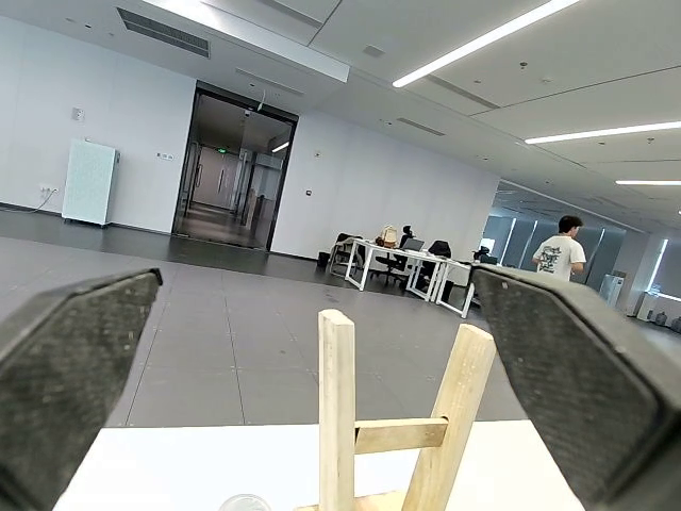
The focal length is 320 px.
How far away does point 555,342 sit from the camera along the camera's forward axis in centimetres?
6.3

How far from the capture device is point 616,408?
0.05 m

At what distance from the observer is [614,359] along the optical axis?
2.02 inches

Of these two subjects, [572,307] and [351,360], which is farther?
[351,360]

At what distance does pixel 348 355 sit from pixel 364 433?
0.06m

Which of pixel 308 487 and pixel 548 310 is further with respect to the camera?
pixel 308 487

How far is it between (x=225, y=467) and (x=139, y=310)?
1.190 ft

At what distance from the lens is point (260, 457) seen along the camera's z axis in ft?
1.30

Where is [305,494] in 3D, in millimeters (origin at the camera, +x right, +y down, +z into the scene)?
(-32, 254, 359)

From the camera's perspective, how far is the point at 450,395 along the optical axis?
0.877 feet

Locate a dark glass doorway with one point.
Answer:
(230,170)

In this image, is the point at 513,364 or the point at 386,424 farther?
the point at 386,424

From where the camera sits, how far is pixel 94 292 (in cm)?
6.9

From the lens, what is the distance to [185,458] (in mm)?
366

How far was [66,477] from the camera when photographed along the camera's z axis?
58mm

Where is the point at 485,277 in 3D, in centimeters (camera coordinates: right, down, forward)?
(4.1, 0.3, 8.7)

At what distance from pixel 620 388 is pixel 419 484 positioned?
29.0 cm
